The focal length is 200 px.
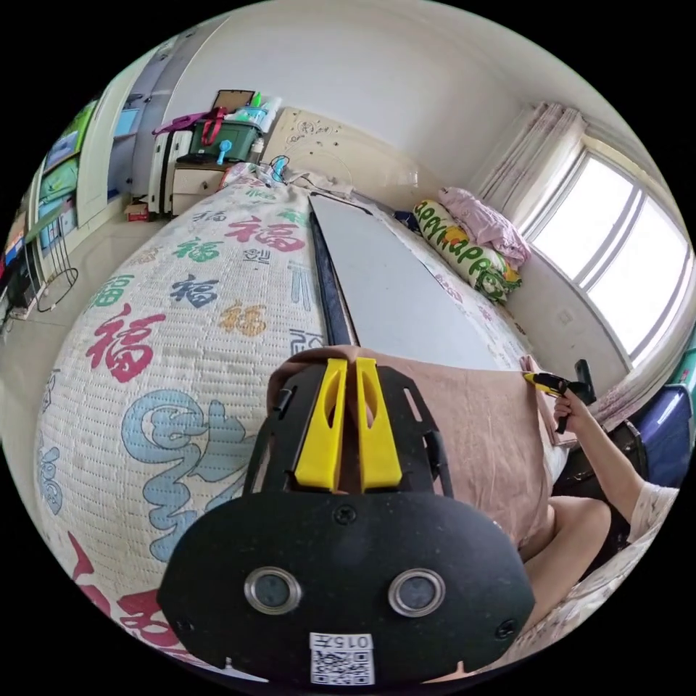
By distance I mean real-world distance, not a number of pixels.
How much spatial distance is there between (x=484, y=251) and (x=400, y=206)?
1.212 meters

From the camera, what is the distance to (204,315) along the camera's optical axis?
0.275 m

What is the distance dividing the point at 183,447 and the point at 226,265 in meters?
0.367

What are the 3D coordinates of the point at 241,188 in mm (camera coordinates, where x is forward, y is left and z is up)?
(759, 582, 883)

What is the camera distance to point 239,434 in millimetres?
210

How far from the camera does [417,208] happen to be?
1663mm

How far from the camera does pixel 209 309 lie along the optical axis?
28.5 centimetres

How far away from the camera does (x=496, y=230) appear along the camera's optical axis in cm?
110.7

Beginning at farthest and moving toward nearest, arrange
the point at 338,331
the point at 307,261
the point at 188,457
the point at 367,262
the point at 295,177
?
the point at 295,177 > the point at 367,262 > the point at 307,261 > the point at 338,331 > the point at 188,457

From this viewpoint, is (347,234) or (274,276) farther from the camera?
(347,234)

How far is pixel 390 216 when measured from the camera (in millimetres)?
1701

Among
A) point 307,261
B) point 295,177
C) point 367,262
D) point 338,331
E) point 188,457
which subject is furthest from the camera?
point 295,177

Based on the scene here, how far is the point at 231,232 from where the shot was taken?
0.464m

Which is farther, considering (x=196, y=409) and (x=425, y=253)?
(x=425, y=253)

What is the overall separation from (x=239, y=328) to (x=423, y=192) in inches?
99.88

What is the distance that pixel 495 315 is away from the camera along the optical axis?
3.826 ft

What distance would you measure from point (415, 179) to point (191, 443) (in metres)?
2.665

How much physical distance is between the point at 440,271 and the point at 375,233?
1.473ft

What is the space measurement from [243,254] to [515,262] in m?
1.968

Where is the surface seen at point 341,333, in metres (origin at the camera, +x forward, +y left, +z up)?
(0.367, 0.019, 0.041)

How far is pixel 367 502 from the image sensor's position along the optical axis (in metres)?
0.050

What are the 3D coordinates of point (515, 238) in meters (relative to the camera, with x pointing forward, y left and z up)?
(1.119, -1.288, 0.928)

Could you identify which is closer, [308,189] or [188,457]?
[188,457]
